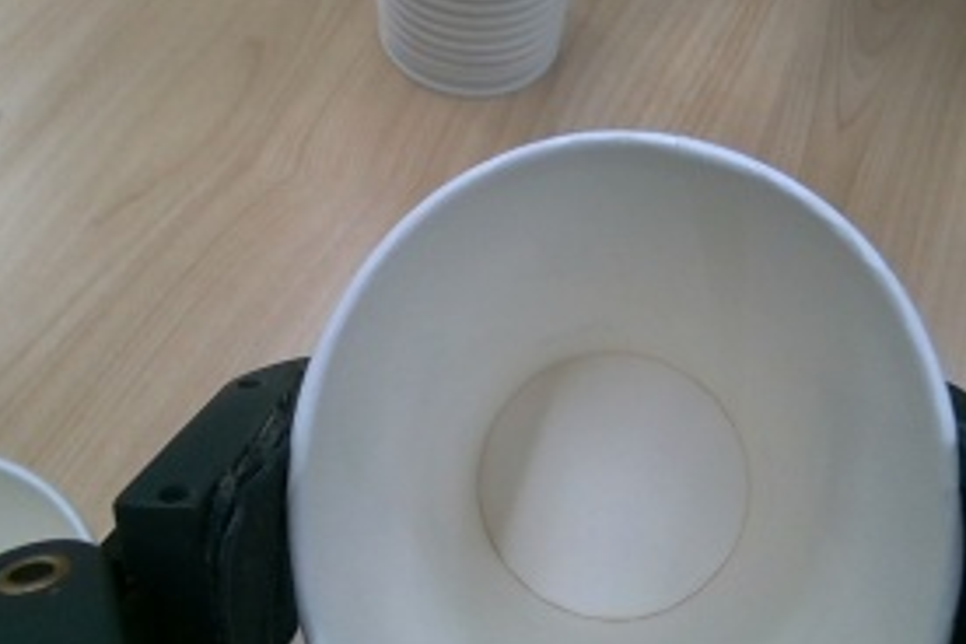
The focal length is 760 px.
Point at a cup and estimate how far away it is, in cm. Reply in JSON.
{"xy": [617, 488], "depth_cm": 13.1}
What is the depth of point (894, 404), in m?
0.08
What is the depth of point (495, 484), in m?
0.14
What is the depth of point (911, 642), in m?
0.08
